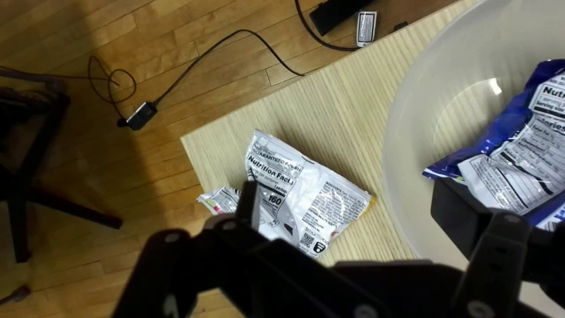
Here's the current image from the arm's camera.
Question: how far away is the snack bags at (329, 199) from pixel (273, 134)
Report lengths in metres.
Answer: 0.081 m

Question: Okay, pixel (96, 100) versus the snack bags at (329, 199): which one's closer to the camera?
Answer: the snack bags at (329, 199)

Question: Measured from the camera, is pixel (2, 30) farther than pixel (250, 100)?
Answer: yes

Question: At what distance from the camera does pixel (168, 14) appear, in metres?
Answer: 1.091 m

